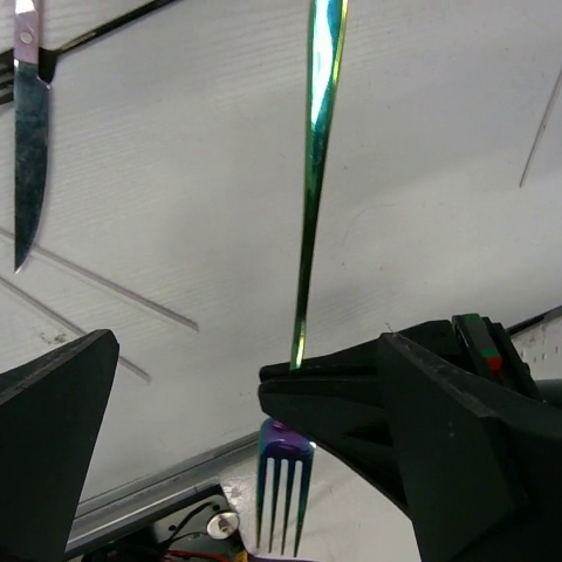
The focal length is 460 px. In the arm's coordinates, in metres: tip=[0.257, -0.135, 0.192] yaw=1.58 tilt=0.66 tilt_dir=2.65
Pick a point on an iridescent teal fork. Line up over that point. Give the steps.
Iridescent teal fork: at (288, 450)
Where the gripper would land: (163, 235)
Offset right in the image ~ 0.020 m
Offset up in the image ~ -0.055 m
Image right, in the arm's axes = (cos(yaw), sin(yaw)) = (cos(1.58), sin(1.58)) = (-0.009, 1.000)
Image up, in the arm's axes = (-sin(yaw), cos(yaw)) = (-1.000, -0.009)
Move = offset right * image right + offset up * image up = 0.020 * (-0.009, 1.000) + (-0.055) * (-1.000, -0.009) = (0.055, 0.020) m
Goal = tip + move = (0.257, -0.135) + (0.055, 0.020) = (0.312, -0.115) m
Length of the move = sqrt(0.055**2 + 0.020**2) = 0.059 m
Lined up already (within 0.02 m)? 0.059 >= 0.02, so no
